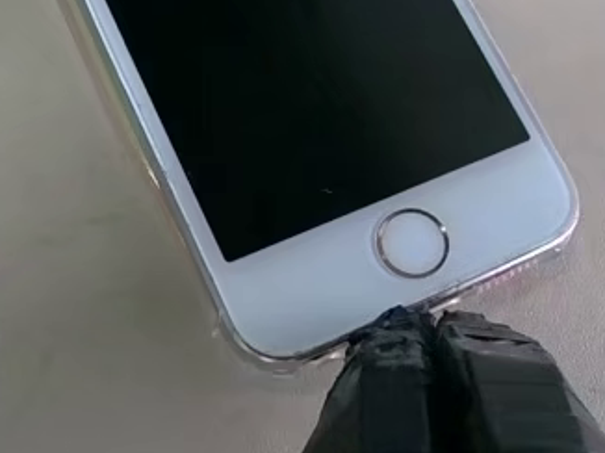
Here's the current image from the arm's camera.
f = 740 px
Q1. Quick one: depth of the white smartphone (mm)?
A1. 110 mm

Q2. distance camera the home button
Answer in mm.
A2. 109 mm

Q3. How far is the white smartphone at (351, 160) away from the home button at (412, 236) (mm)?
A3. 15 mm

Q4. Jaw opening for the home button (mm)?
A4. 11 mm

